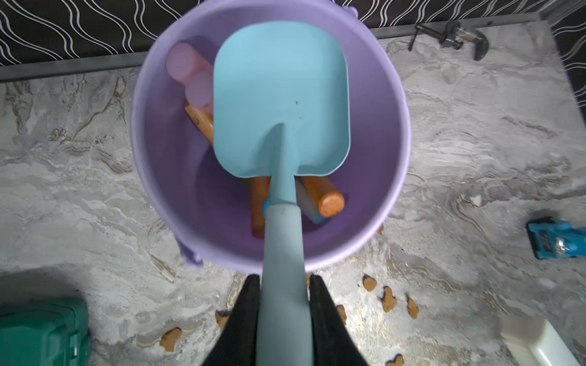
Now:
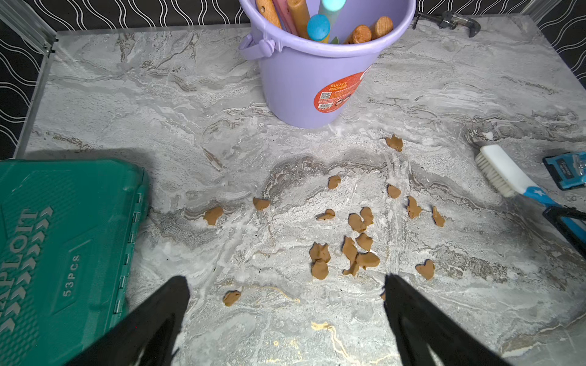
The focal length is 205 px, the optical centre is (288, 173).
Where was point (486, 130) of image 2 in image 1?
[475, 193]
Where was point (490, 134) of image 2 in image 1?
[478, 198]
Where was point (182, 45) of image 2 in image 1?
[103, 98]
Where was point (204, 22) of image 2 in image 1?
[133, 48]
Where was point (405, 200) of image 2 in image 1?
[381, 291]
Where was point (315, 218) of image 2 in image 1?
hidden
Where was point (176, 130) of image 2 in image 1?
[112, 232]
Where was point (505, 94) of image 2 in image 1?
[501, 142]
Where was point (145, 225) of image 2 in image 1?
[91, 362]
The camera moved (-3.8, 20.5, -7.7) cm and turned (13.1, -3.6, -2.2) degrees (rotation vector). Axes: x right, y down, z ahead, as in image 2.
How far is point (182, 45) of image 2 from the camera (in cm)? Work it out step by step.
In image 1: (103, 98)
Lens distortion: small, but non-square pixels can throw off triangulation
Depth by eye ≈ 42.2 cm
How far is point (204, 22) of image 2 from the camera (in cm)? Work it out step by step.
In image 1: (133, 48)
Lens distortion: small, but non-square pixels can throw off triangulation
Depth by eye ≈ 46.8 cm
